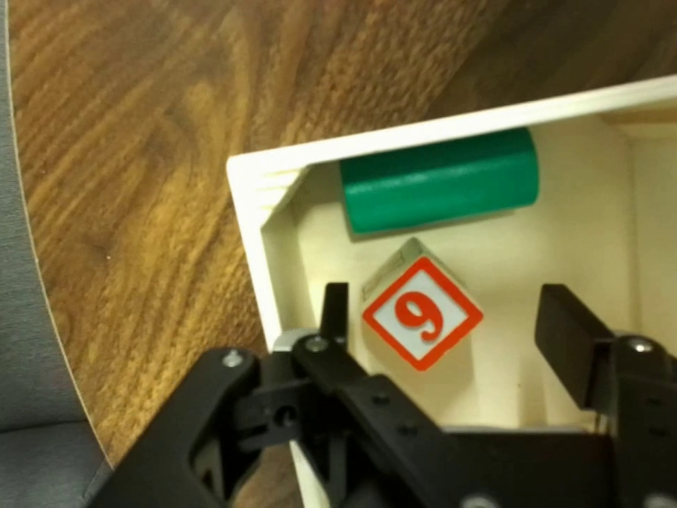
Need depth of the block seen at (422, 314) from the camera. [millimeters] Around 172 mm.
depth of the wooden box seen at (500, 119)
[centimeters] 14.4 cm from the camera.
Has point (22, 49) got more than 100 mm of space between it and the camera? Yes.
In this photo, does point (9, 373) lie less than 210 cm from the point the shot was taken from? Yes.
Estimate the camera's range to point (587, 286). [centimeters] Estimated at 19.7 cm.
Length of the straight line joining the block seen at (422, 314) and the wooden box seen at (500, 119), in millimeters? Estimated: 66 mm.
